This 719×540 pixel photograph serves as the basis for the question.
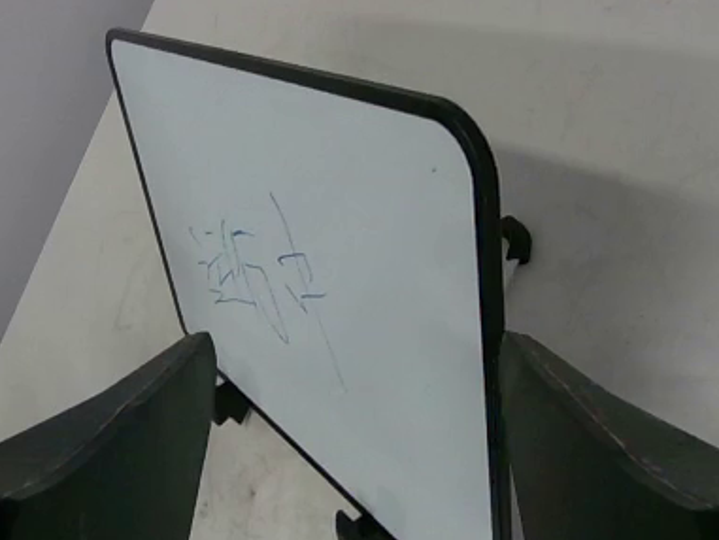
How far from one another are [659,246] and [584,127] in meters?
0.07

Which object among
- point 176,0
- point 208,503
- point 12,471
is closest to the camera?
point 12,471

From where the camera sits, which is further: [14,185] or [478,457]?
[14,185]

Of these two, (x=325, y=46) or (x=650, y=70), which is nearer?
(x=650, y=70)

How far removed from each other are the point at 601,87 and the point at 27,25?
26.26 inches

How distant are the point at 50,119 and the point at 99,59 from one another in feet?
0.29

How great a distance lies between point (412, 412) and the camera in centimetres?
26.4

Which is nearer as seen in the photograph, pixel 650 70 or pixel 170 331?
pixel 650 70

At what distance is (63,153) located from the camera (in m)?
0.85

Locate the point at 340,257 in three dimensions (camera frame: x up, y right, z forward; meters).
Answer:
(0.004, -0.007, 0.267)

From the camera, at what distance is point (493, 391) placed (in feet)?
0.72

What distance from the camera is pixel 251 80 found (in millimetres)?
276

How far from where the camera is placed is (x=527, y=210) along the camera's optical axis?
359 mm

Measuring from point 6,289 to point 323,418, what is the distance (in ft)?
2.18

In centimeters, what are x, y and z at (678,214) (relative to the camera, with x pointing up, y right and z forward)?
(2.3, 13.2, 30.4)

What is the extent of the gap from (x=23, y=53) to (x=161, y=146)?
0.50 meters

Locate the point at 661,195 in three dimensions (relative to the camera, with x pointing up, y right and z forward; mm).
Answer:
(32, 128, 311)

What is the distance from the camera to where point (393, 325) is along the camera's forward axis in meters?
0.25

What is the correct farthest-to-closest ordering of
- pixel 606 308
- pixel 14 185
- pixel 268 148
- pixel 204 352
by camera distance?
1. pixel 14 185
2. pixel 606 308
3. pixel 268 148
4. pixel 204 352

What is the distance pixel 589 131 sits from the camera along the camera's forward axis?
1.138 feet

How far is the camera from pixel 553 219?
346mm

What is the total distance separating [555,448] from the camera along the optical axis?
108mm
